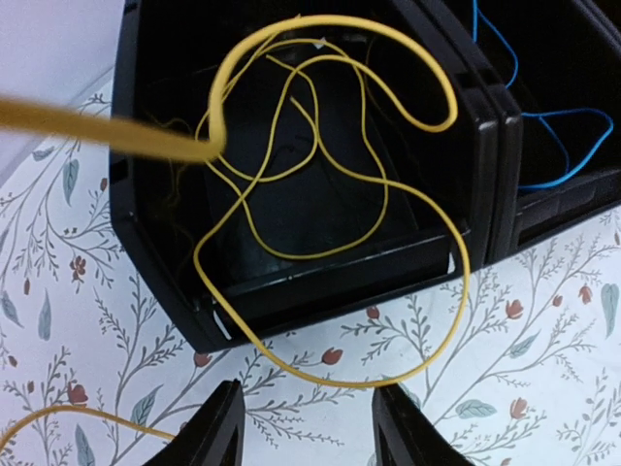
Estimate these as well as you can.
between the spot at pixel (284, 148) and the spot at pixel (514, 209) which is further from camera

The spot at pixel (284, 148)

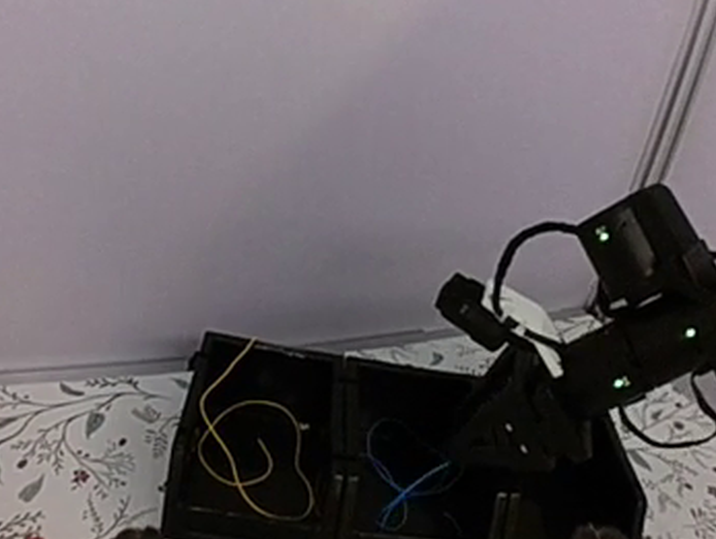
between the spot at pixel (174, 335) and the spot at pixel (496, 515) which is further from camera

The spot at pixel (174, 335)

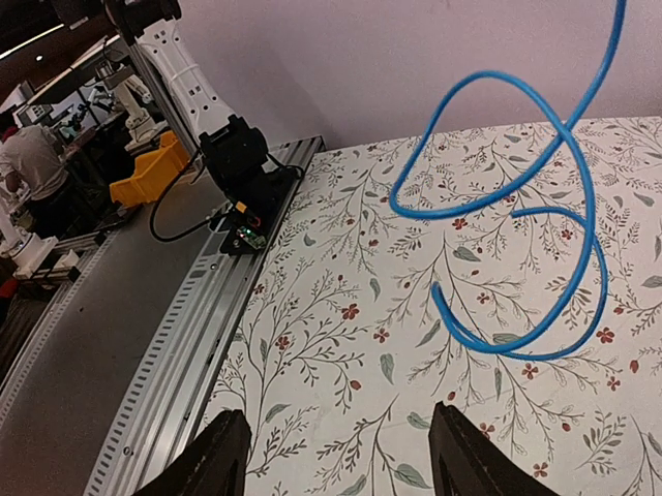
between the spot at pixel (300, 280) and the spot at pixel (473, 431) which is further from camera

The spot at pixel (300, 280)

